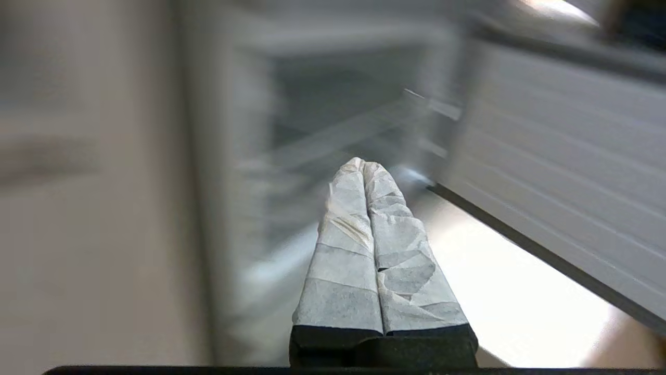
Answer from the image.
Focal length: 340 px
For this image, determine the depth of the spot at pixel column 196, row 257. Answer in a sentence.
Along the camera's viewing axis, the spot at pixel column 196, row 257 is 32.1 cm out.

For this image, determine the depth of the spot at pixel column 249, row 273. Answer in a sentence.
Along the camera's viewing axis, the spot at pixel column 249, row 273 is 38.3 cm out.

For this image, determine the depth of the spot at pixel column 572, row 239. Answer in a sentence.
Along the camera's viewing axis, the spot at pixel column 572, row 239 is 61.0 cm out.

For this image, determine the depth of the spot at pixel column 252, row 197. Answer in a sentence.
Along the camera's viewing axis, the spot at pixel column 252, row 197 is 34.0 cm out.

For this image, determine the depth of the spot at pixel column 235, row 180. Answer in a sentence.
Along the camera's viewing axis, the spot at pixel column 235, row 180 is 31.6 cm out.

